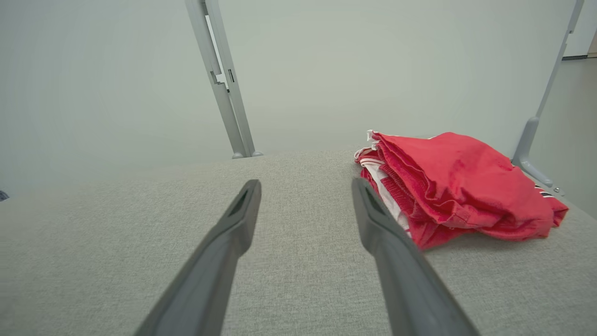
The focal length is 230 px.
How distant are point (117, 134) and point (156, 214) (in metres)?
0.597

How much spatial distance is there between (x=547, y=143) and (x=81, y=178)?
1.699 metres

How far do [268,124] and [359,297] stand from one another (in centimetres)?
60.3

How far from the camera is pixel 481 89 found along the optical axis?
680mm

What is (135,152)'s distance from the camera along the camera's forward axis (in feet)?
2.559

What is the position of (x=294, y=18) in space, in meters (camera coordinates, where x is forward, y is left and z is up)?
(0.579, 0.006, 0.379)

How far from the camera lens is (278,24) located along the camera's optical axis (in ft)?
1.919

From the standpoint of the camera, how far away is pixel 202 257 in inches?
2.71

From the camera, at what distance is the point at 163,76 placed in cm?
65.6

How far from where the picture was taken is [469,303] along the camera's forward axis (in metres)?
0.183

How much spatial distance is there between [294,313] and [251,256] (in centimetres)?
7.5

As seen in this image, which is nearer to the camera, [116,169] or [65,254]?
[65,254]

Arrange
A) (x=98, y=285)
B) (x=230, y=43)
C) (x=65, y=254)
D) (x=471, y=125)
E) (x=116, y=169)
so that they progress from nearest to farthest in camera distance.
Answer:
(x=98, y=285) < (x=65, y=254) < (x=230, y=43) < (x=471, y=125) < (x=116, y=169)

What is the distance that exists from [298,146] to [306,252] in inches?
21.56

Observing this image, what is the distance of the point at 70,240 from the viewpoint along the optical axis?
0.999ft

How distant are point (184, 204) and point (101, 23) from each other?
2.001 feet

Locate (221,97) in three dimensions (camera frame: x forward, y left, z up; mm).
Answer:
(691, 227, 209)

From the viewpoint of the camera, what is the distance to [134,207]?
35.0 centimetres

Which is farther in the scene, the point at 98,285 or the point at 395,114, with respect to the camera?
the point at 395,114

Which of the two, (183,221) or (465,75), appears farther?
(465,75)

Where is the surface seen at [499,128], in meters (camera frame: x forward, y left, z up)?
(0.749, -0.680, 0.132)

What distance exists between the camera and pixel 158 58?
0.631 metres

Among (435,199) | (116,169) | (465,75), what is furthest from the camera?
(116,169)
